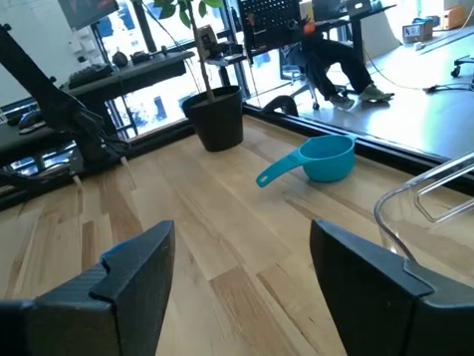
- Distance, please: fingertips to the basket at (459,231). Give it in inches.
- about 11.1 inches
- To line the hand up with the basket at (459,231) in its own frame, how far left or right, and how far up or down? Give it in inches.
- 8.4 inches right and 3.7 inches down
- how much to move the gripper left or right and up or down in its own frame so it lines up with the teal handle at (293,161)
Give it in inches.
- 3.5 inches right and 2.8 inches down
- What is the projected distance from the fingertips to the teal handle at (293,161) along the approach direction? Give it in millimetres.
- about 304 millimetres
